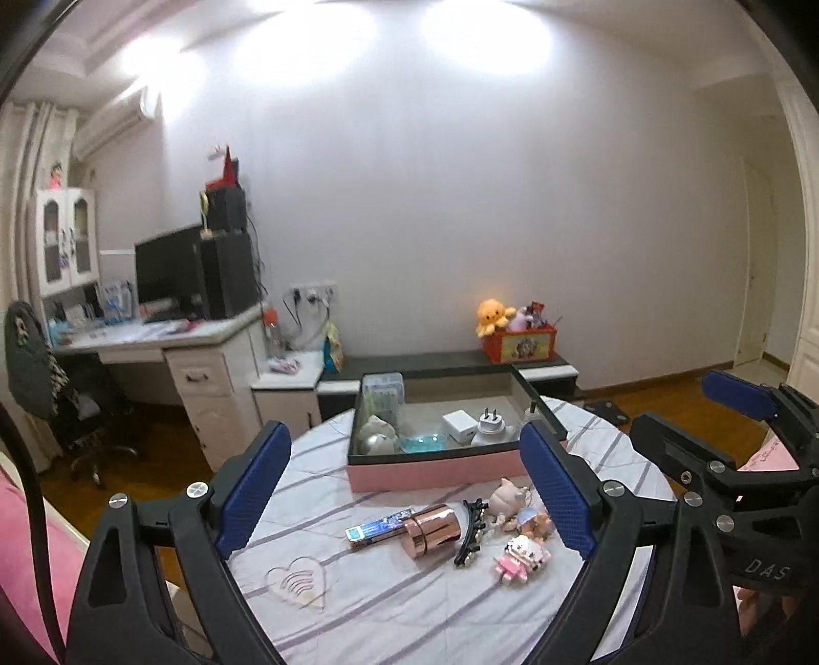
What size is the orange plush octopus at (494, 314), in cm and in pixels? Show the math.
Actual size ≈ 16.9 cm
Edge pixels: (485, 336), (500, 302)
Apparent size = √((500 − 485)² + (336 − 302)²) = 37 px
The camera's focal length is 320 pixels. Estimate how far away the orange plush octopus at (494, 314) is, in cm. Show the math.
Distance from the camera = focal length × actual size ÷ apparent size = 320 × 16.9 ÷ 37 = 146.2 cm
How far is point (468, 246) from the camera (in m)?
1.435
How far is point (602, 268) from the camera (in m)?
1.472
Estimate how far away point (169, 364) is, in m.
1.006
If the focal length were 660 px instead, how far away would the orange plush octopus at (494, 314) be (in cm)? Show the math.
Distance from the camera = focal length × actual size ÷ apparent size = 660 × 16.9 ÷ 37 = 301.5 cm
